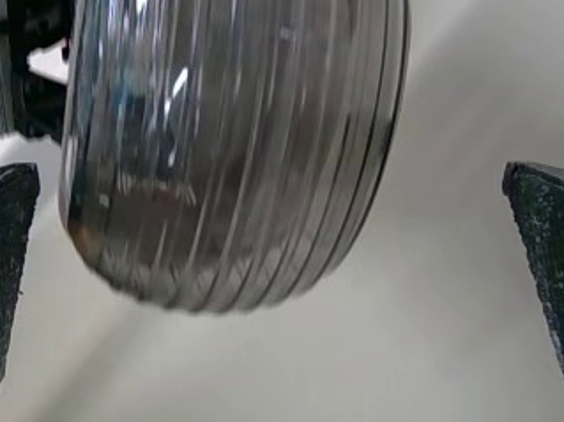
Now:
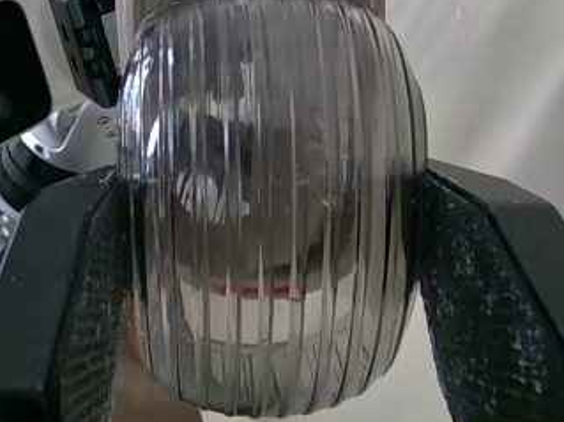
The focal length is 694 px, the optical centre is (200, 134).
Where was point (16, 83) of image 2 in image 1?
out of view
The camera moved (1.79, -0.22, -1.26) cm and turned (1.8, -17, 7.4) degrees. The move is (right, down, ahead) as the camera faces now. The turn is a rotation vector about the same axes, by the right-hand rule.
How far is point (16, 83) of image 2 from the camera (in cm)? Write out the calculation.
In image 1: out of view, so can't triangulate
Estimated depth ≈ 20.1 cm
